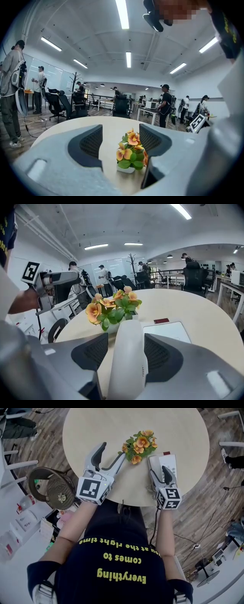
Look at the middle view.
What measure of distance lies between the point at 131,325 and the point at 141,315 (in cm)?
21.3

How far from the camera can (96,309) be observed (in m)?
0.182

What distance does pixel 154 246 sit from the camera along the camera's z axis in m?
3.391

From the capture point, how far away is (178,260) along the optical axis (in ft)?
10.119

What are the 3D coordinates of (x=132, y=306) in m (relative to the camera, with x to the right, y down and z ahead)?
(0.030, 0.014, 0.182)

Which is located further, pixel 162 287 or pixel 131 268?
pixel 131 268

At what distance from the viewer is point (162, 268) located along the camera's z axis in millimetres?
4555

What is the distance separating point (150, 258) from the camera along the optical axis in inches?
168.31

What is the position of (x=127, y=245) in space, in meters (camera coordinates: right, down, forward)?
(0.336, -4.143, 3.865)

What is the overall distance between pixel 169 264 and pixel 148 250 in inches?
79.33

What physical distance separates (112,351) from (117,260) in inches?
197.04

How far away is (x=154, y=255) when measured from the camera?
3767 mm

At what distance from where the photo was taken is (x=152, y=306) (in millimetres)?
382

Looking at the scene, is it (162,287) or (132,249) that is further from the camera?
(132,249)

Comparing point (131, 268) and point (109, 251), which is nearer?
point (109, 251)

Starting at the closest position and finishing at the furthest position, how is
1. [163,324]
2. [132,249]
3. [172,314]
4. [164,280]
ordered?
[163,324] < [172,314] < [164,280] < [132,249]

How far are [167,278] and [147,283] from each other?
1611mm

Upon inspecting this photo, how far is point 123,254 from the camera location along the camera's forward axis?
4.063m

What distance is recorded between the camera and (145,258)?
4.566 meters

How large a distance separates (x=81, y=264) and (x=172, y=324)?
5079 millimetres

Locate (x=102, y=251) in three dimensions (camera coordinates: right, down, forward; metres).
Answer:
(-1.367, -3.320, 3.647)

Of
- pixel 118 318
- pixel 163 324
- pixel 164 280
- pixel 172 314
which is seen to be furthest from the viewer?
pixel 164 280

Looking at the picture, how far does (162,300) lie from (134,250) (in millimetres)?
5414
